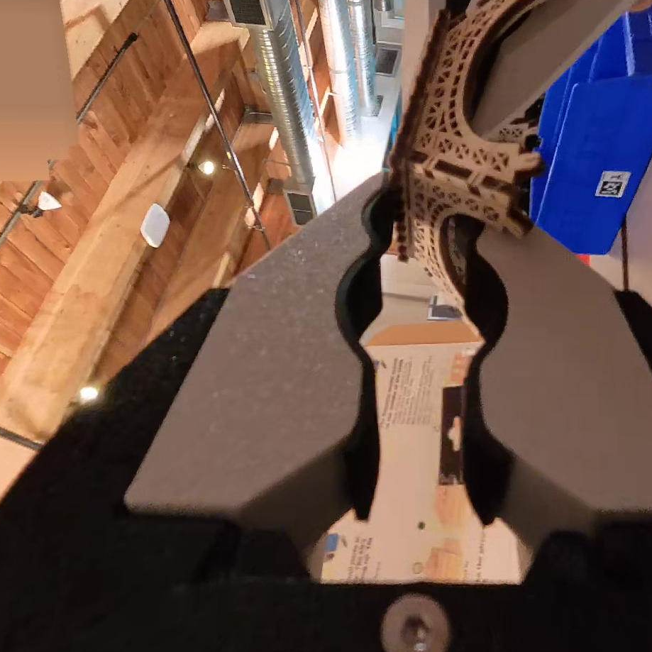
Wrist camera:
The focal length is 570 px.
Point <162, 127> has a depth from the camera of 4.41 metres.
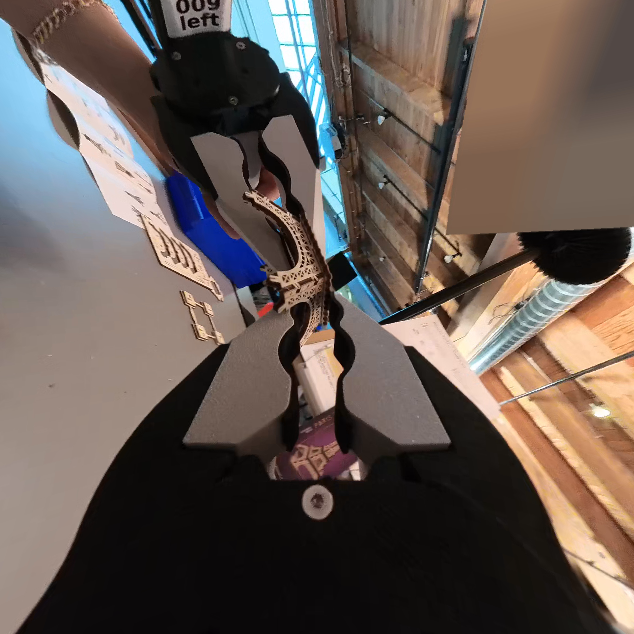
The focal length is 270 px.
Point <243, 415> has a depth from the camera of 0.07 metres.
